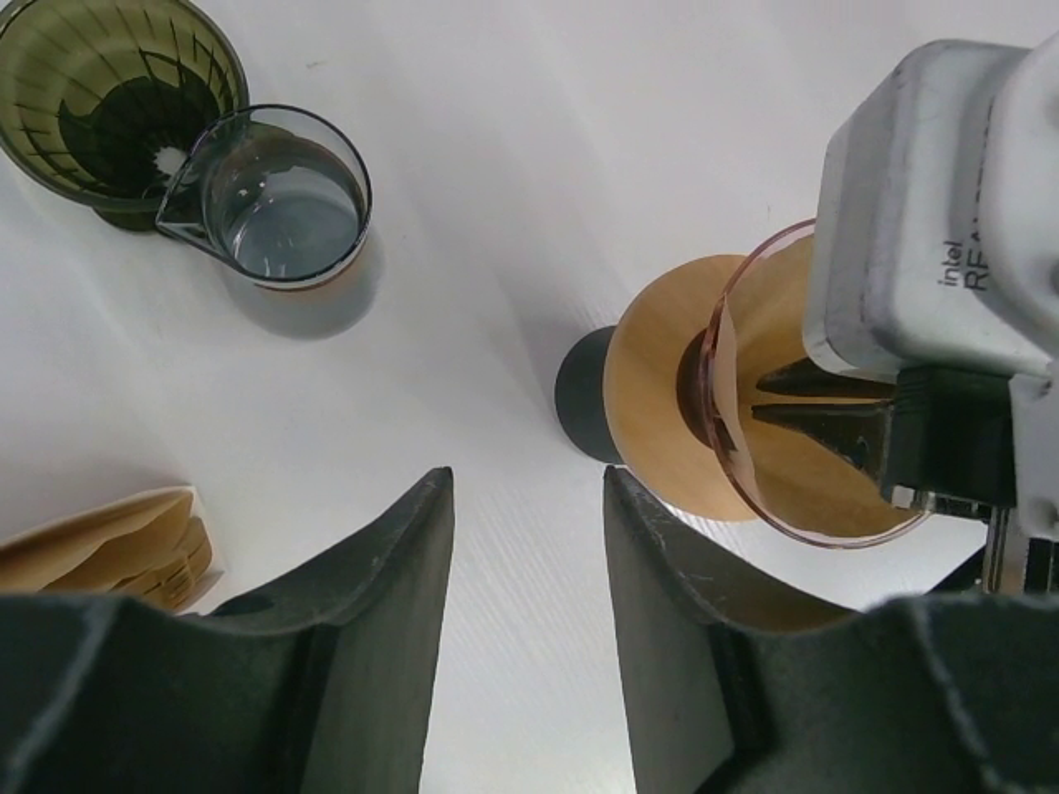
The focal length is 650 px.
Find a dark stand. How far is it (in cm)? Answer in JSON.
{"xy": [579, 381], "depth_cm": 38.3}
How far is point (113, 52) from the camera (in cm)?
31.0
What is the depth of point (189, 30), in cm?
30.1
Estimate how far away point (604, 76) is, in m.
0.43
